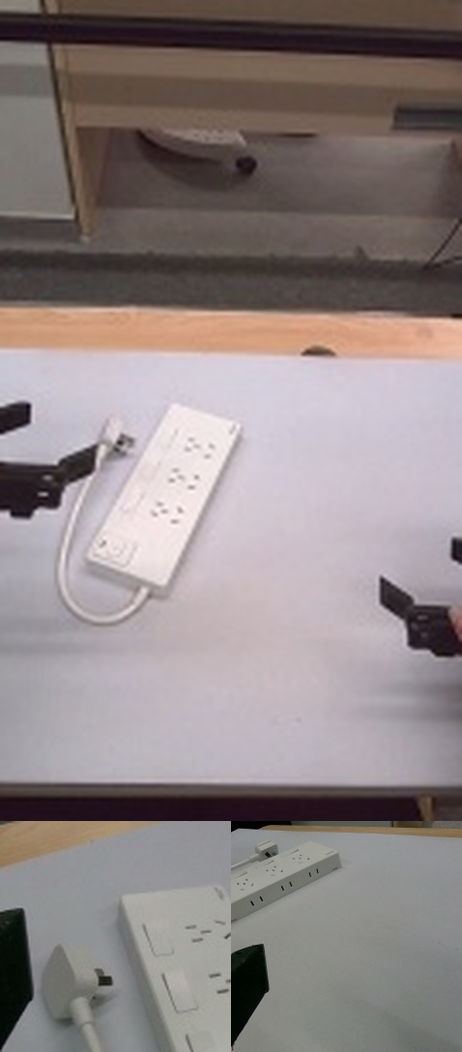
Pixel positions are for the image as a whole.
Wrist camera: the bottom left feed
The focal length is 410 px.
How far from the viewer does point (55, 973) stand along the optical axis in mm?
257

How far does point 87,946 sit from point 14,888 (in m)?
0.09

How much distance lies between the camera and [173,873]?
371 millimetres

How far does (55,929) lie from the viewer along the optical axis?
1.035 feet

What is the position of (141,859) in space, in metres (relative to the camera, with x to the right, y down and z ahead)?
(0.024, -0.072, 0.382)

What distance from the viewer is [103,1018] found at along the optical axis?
266 mm

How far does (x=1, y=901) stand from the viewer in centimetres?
33.5

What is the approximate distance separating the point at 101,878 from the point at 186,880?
0.249 feet

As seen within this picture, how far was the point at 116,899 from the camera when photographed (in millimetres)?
342

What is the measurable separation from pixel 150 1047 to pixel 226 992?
57 millimetres

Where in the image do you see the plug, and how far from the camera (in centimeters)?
(73, 978), 24.2 centimeters

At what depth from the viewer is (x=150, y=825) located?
0.42 m

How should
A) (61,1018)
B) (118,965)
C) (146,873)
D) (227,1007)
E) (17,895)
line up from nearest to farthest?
(227,1007) < (61,1018) < (118,965) < (17,895) < (146,873)

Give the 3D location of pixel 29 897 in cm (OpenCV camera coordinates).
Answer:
(-6.8, -3.2, 33.9)

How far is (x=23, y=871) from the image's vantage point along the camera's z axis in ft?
1.19

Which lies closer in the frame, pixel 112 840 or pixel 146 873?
pixel 146 873

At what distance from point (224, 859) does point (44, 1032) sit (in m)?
0.24

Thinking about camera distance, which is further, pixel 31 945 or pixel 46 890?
pixel 46 890
